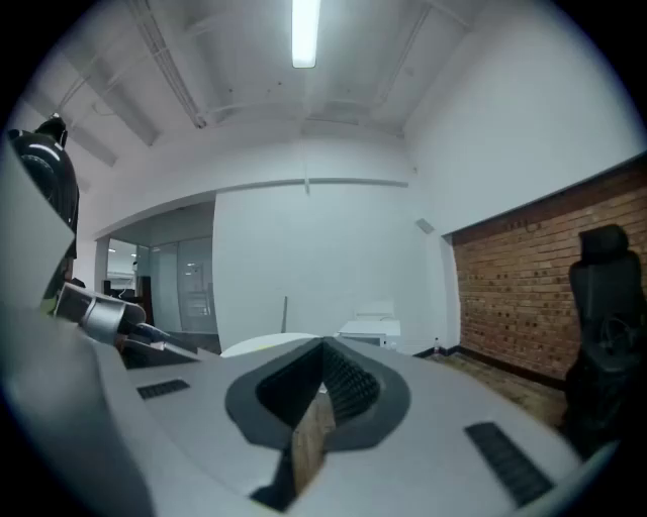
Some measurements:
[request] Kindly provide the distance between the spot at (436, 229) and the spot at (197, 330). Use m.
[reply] 3.99
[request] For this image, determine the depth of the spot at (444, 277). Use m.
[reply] 1.45
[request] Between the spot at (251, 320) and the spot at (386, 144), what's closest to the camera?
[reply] spot at (251, 320)
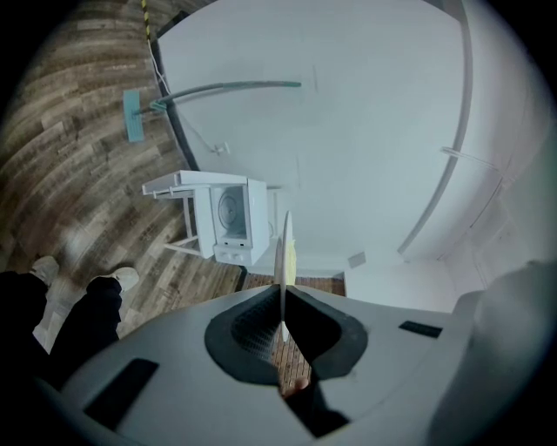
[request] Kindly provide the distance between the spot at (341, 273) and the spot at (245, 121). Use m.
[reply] 1.86
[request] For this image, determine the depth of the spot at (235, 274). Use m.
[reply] 1.69
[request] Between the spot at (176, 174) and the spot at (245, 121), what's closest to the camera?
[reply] spot at (176, 174)
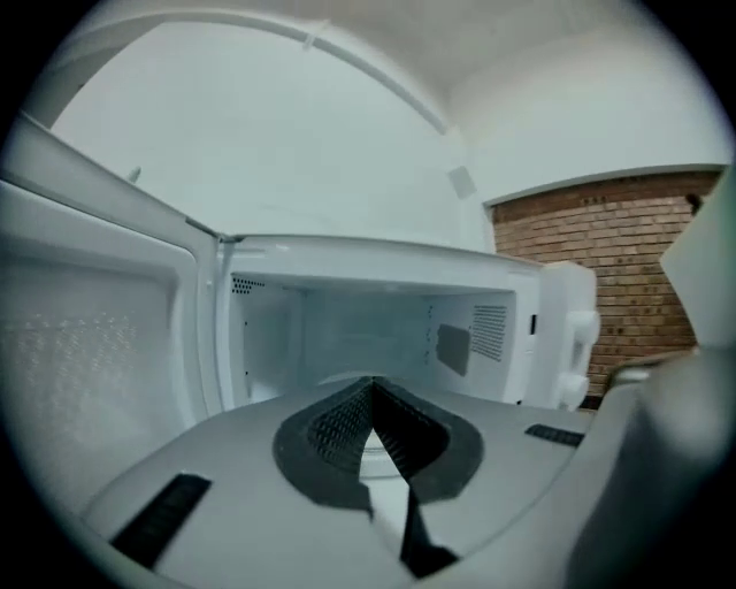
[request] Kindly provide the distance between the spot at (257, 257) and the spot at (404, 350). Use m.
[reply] 0.35
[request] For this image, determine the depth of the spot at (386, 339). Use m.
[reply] 0.39
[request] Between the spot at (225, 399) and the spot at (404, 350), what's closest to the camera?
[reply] spot at (225, 399)
